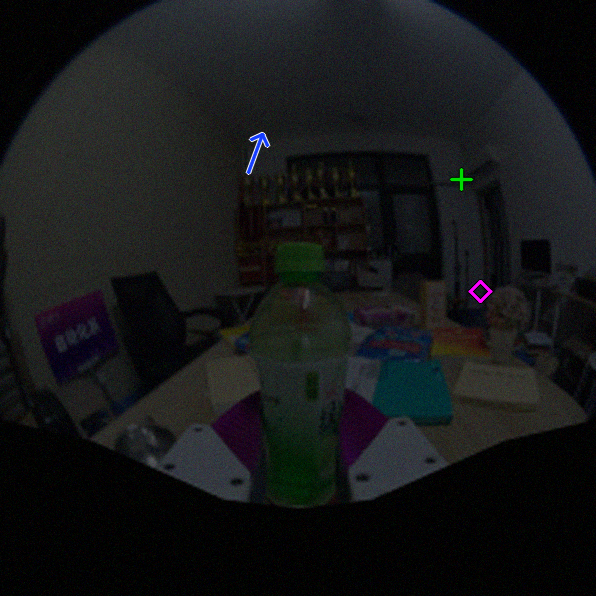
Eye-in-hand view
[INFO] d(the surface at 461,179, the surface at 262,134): 3.26 m
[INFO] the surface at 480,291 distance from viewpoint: 2.92 m
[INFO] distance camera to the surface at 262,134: 2.79 m
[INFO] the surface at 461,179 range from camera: 2.73 m
